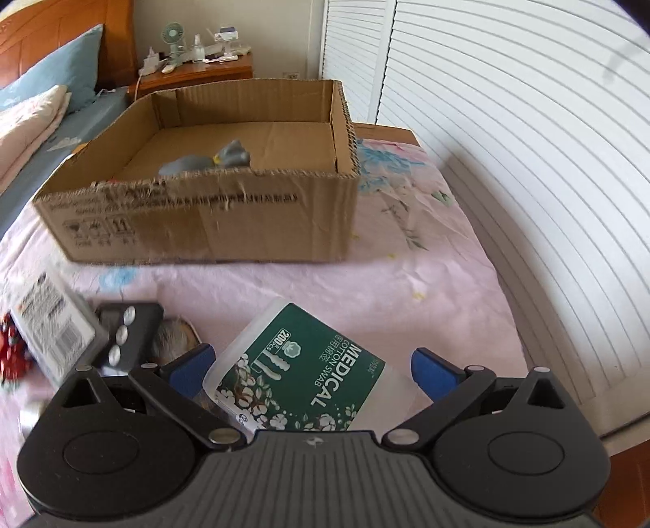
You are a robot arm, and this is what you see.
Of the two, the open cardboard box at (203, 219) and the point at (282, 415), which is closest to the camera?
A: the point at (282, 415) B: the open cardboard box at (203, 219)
A
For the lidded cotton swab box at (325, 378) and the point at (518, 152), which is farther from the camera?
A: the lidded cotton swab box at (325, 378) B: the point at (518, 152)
B
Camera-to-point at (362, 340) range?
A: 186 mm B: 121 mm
A
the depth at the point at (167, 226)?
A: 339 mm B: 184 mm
B
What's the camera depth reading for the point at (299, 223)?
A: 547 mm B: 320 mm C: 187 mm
C
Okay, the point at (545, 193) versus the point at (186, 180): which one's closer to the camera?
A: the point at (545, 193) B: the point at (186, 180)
B
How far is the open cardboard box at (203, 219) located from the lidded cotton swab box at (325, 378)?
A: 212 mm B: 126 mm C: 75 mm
B
